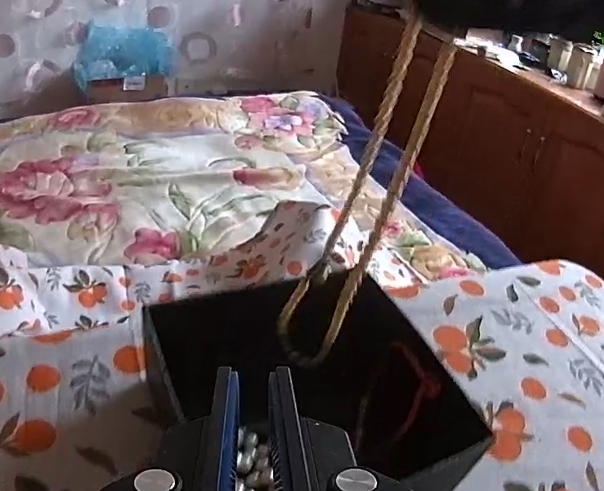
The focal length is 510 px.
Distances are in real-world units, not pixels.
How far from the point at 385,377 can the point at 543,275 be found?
0.237 metres

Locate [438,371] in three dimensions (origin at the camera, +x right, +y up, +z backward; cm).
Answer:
(6.7, -6.1, -23.6)

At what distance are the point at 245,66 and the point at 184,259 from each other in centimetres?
146.7

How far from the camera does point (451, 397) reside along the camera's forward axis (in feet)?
0.744

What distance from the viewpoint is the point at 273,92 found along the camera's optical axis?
84.20 inches

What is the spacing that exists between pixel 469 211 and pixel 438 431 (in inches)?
61.75

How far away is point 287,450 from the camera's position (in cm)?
8.9

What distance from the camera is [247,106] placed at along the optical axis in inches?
54.32

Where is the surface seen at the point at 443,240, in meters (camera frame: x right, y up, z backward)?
(0.282, 0.010, -0.985)

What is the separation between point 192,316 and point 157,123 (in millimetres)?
1084

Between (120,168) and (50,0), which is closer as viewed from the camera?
(120,168)

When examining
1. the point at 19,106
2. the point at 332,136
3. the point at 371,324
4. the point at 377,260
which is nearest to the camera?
the point at 371,324

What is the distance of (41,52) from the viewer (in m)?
1.651

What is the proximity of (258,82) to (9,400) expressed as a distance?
2.037m

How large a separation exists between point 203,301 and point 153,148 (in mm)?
966

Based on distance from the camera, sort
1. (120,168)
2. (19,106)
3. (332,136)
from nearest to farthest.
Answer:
(120,168) → (332,136) → (19,106)

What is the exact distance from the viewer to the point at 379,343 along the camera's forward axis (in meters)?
0.271

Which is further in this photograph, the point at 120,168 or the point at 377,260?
the point at 120,168

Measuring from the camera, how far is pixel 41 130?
1.116m

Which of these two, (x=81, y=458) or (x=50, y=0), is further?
(x=50, y=0)

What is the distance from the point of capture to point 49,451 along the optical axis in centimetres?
21.5

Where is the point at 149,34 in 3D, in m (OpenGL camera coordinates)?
(-0.577, 0.828, -1.794)

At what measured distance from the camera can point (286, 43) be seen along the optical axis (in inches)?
81.09
